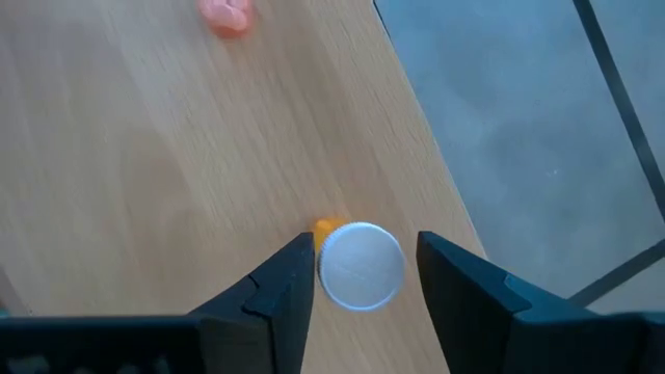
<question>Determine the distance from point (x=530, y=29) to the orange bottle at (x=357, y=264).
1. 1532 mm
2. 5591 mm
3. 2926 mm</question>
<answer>1. 1532 mm</answer>
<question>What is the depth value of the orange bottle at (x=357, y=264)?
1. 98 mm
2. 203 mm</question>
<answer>1. 98 mm</answer>
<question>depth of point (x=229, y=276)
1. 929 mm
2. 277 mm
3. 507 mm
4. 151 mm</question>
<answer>4. 151 mm</answer>
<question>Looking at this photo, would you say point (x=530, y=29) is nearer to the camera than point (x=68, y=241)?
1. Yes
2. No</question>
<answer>2. No</answer>
